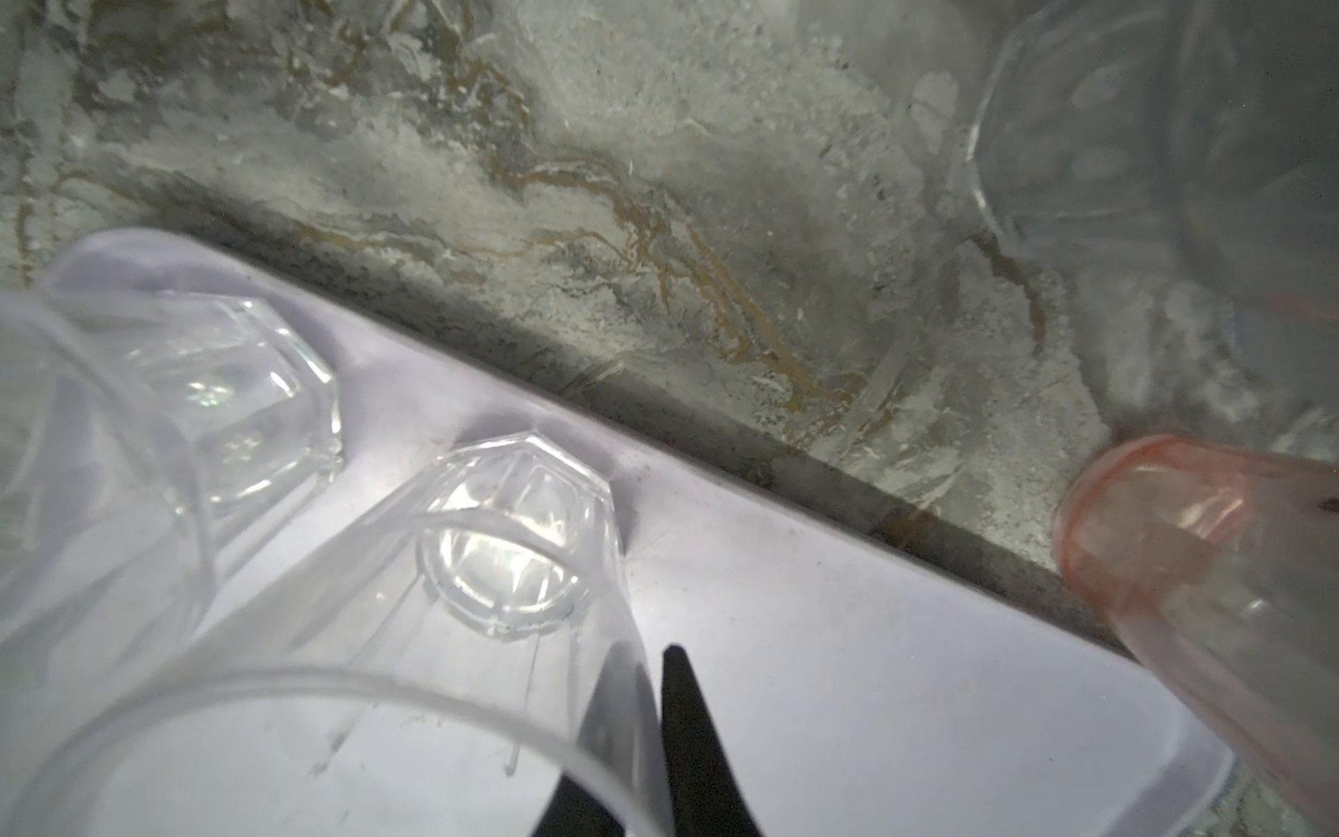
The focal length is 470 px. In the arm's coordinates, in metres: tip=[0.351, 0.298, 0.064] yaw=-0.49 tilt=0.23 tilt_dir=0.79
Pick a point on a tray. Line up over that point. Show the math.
Tray: pixel (909, 710)
Spot straight below the gripper: (643, 544)
Offset right in the picture ≈ 0.094 m
Offset up in the picture ≈ -0.063 m
Picture right, in the arm's axes = (cos(yaw), sin(yaw)) = (cos(-0.49), sin(-0.49)) = (0.882, -0.471)
Picture up, in the arm's axes = (-sin(yaw), cos(yaw)) = (0.471, 0.882)
Move = offset right × picture right + offset up × picture up = 0.094 × (0.882, -0.471) + (-0.063) × (0.471, 0.882) = (0.053, -0.100) m
Goal = tip + move = (0.351, 0.298) + (0.053, -0.100) = (0.404, 0.198) m
Distance to move = √(0.053² + (-0.100)²) = 0.113 m
Already lined up (within 0.02 m)? 0.113 ≥ 0.02, so no
